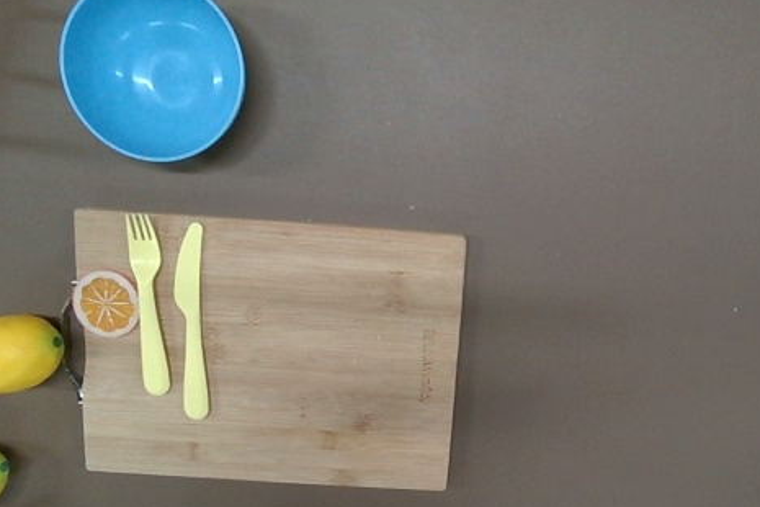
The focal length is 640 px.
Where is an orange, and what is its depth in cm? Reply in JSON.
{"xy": [103, 296], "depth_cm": 53.7}
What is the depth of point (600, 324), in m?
0.58
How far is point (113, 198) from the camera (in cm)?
53.9
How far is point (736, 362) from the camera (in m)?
0.59
